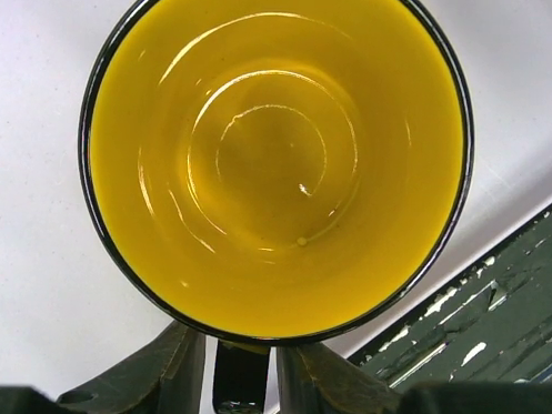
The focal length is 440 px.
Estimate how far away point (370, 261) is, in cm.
11.0
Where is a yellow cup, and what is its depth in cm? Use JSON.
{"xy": [274, 145], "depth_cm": 14.9}
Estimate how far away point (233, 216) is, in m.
0.153
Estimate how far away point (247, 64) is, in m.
0.132
